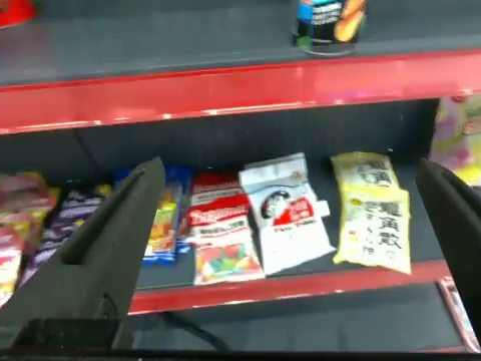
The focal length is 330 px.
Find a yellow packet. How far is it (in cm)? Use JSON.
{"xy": [375, 216], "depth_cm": 65.1}
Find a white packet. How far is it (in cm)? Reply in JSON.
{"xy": [280, 216], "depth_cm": 63.9}
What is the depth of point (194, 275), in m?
0.603
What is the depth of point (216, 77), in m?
0.289
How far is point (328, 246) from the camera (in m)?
0.623
